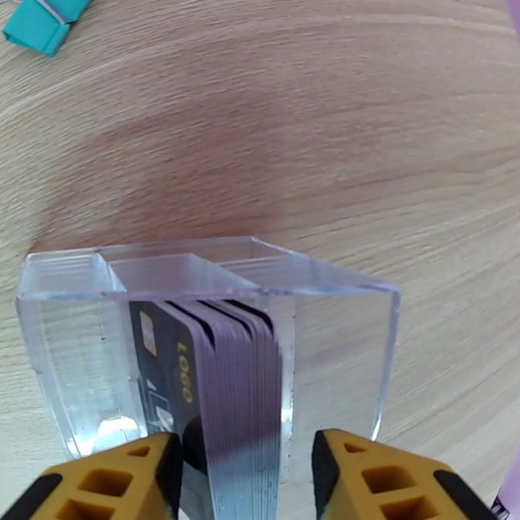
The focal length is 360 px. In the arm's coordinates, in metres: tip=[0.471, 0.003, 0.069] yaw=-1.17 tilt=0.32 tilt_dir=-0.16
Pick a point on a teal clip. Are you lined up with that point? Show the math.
Teal clip: pixel (39, 24)
Spot straight below the gripper: (251, 447)
Offset right in the picture: about -0.071 m
Offset up in the picture: about 0.138 m
Picture right, in the arm's axes = (cos(yaw), sin(yaw)) = (cos(-1.17), sin(-1.17)) = (0.390, -0.921)
Picture up, in the arm's axes = (-sin(yaw), cos(yaw)) = (0.921, 0.390)
Move = offset right * picture right + offset up * picture up = -0.071 * (0.390, -0.921) + 0.138 * (0.921, 0.390) = (0.099, 0.119) m
New position = tip + move = (0.471, 0.003) + (0.099, 0.119) = (0.570, 0.122) m
Distance to move = sqrt(0.099^2 + 0.119^2) = 0.155 m
Lined up (within 0.02 m)? 0.155 >= 0.02, so no
